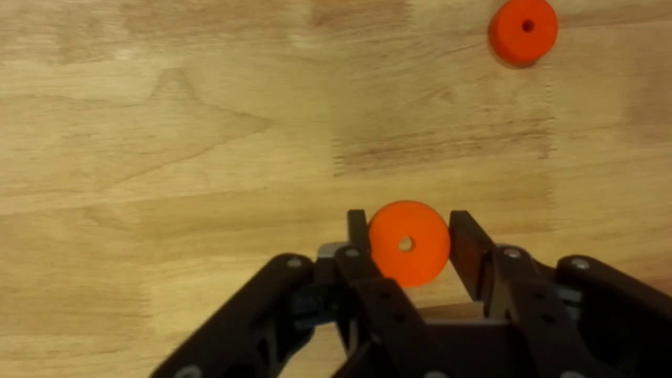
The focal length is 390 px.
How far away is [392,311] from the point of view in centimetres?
9.1

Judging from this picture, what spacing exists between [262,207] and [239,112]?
2.17 inches

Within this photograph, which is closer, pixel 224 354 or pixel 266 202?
pixel 224 354

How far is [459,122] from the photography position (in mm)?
228

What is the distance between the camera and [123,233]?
0.214 m

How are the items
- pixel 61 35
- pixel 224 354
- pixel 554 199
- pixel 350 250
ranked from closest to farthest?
pixel 224 354, pixel 350 250, pixel 61 35, pixel 554 199

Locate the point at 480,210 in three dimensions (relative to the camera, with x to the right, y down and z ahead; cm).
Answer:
(8.6, 1.2, 23.1)

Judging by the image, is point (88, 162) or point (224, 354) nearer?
point (224, 354)

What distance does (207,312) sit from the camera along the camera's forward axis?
0.220 m

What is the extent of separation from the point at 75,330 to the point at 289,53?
0.195m

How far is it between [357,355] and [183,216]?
160 millimetres

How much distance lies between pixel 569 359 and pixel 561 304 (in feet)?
0.077

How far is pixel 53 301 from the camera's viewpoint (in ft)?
0.697

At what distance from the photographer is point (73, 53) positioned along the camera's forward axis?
0.208m

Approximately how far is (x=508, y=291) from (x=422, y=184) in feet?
0.433

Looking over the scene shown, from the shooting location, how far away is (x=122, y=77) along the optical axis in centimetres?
21.0

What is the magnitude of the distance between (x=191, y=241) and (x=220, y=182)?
0.037 metres

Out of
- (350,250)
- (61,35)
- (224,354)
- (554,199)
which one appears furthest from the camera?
(554,199)

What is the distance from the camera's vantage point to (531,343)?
7.8 cm

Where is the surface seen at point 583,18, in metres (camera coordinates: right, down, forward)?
(0.148, -0.104, 0.232)

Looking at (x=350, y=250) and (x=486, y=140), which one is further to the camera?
(x=486, y=140)

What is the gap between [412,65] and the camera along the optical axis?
224 mm

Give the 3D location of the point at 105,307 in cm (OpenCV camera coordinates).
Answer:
(-12.9, 6.5, 21.5)
